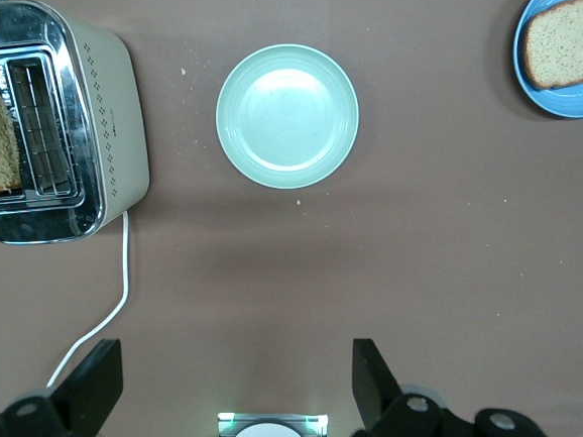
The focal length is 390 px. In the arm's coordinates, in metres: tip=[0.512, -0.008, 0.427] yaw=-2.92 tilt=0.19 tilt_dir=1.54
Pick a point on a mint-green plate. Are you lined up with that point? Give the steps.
Mint-green plate: at (286, 116)
Where the gripper would land: (269, 164)
Gap right in the image ≈ 0.026 m
Gap up in the image ≈ 0.068 m
Image right, in the arm's axes = (cos(yaw), sin(yaw)) = (cos(-2.92), sin(-2.92)) = (-0.976, -0.220)
Image up, in the arm's axes = (-sin(yaw), cos(yaw)) = (0.220, -0.976)
Move = gap right · image right + gap up · image up = 0.026 · (-0.976, -0.220) + 0.068 · (0.220, -0.976) = (-0.010, -0.072) m
Goal = tip + move = (0.512, -0.008) + (-0.010, -0.072) = (0.502, -0.080) m
Length of the move = √((-0.010)² + (-0.072)²) = 0.073 m
Lined up (within 0.02 m)? 0.073 ≥ 0.02, so no
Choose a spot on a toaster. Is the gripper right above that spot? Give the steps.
Toaster: at (114, 104)
Where the gripper would land: (269, 164)
Gap right in the image ≈ -0.181 m
Gap up in the image ≈ 0.093 m
Image right, in the arm's axes = (cos(yaw), sin(yaw)) = (cos(-2.92), sin(-2.92)) = (-0.976, -0.220)
Image up, in the arm's axes = (-sin(yaw), cos(yaw)) = (0.220, -0.976)
Move = gap right · image right + gap up · image up = -0.181 · (-0.976, -0.220) + 0.093 · (0.220, -0.976) = (0.197, -0.051) m
Goal = tip + move = (0.512, -0.008) + (0.197, -0.051) = (0.709, -0.059) m
Length of the move = √(0.197² + (-0.051)²) = 0.203 m
Lined up (within 0.02 m)? 0.203 ≥ 0.02, so no
